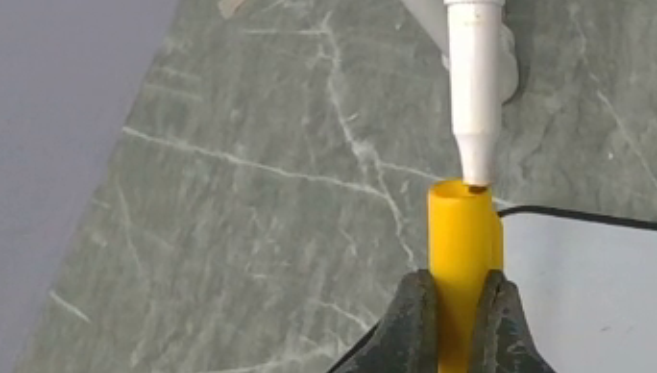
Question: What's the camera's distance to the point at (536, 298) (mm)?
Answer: 358

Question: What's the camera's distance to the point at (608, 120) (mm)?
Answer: 453

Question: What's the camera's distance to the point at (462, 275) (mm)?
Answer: 138

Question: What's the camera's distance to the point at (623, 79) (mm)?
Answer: 459

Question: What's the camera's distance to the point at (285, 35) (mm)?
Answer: 686

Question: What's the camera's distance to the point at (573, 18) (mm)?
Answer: 505

